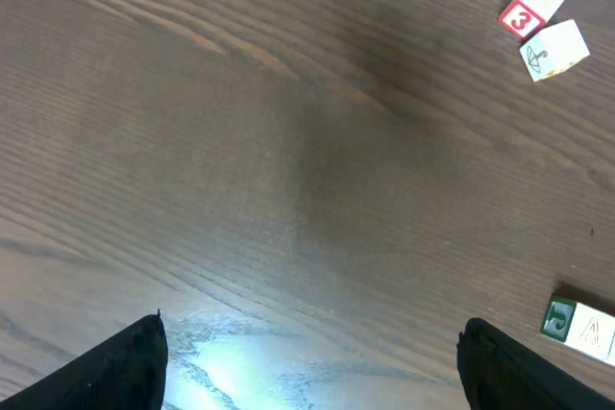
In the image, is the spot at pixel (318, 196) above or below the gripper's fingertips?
above
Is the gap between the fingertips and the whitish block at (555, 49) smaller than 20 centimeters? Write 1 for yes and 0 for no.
0
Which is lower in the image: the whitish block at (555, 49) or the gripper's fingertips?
the gripper's fingertips
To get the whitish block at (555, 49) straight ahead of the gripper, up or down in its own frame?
up
